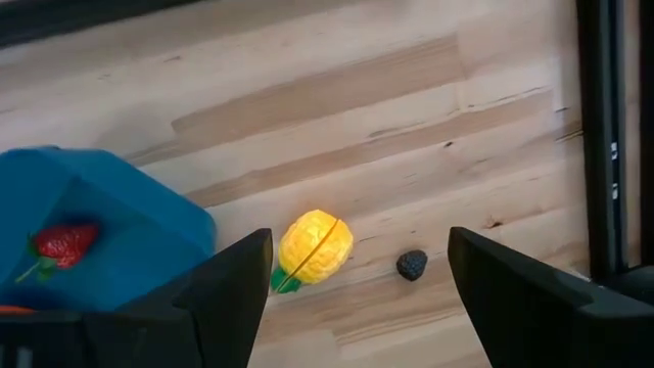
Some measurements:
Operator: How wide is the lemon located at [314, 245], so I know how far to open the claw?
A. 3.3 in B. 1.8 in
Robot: B
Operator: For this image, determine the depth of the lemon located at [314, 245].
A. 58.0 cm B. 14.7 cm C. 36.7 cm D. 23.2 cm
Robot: D
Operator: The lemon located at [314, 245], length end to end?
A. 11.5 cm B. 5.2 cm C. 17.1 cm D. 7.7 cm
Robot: D
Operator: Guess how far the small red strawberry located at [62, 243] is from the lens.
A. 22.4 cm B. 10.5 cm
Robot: A
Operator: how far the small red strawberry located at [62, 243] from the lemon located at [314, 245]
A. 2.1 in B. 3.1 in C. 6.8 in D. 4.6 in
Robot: C
